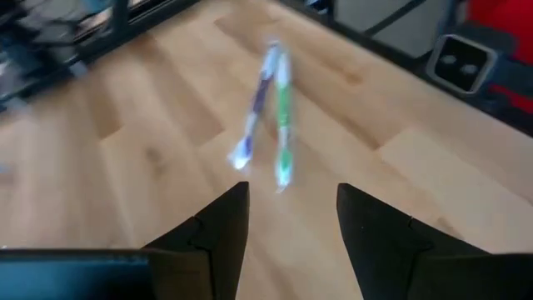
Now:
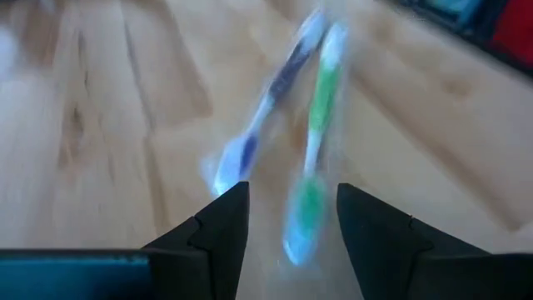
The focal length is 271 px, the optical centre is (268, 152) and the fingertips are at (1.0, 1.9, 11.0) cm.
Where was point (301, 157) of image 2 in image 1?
[277, 143]
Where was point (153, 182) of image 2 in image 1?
[207, 174]
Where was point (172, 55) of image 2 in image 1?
[189, 97]
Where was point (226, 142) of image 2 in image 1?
[236, 144]
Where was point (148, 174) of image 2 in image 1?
[203, 171]
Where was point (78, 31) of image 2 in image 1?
[128, 97]
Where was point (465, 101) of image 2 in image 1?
[362, 86]
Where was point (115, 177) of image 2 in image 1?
[187, 177]
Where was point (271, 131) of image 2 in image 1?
[257, 131]
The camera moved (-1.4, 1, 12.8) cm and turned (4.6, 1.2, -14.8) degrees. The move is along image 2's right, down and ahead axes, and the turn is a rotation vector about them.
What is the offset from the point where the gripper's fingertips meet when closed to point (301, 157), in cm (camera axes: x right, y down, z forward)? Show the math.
In image 1: (277, 143)
Lens distortion: small
Without the rotation = (277, 143) rotated by (-4.6, -1.2, 14.8) degrees = (271, 166)
Parallax in x = 271 - 301 = -30 px
Pixels from centre = 271 - 268 = 3 px
Depth = (focal length * move right - pixels from centre * move ahead) / parallax = (271 * (-1.4) - 3 * 12.8) / (-30) = (-379.4 - 38.4) / (-30) = -417.8 / (-30) = 13.9 cm
Right of the camera = (x - centre x) * depth / focal length = (301 - 268) * 13.9 / 271 = 1.7 cm
Down from the camera = (y - centre y) * depth / focal length = (157 - 152) * 13.9 / 271 = 0.3 cm
From the fingertips = (right, down, depth) - fingertips = (1.7, 0.3, 13.9) - (1.0, 1.9, 11.0) = (0.7, -1.6, 2.9) cm
Would closing now pinch that exact spot? no
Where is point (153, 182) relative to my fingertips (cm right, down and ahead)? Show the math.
In image 1: (207, 174)
Lens distortion: small
Without the rotation = (207, 174) rotated by (-4.6, -1.2, 14.8) degrees = (194, 179)
Parallax in x = 194 - 153 = 41 px
Pixels from centre = 194 - 268 = -74 px
Depth = (focal length * move right - pixels from centre * move ahead) / parallax = (271 * (-1.4) - (-74) * 12.8) / 41 = (-379.4 - (-947.2)) / 41 = 567.8 / 41 = 13.8 cm
Right of the camera = (x - centre x) * depth / focal length = (153 - 268) * 13.8 / 271 = -5.9 cm
Down from the camera = (y - centre y) * depth / focal length = (182 - 152) * 13.8 / 271 = 1.5 cm
From the fingertips = (right, down, depth) - fingertips = (-5.9, 1.5, 13.8) - (1.0, 1.9, 11.0) = (-6.9, -0.4, 2.8) cm
Would closing now pinch that exact spot? no
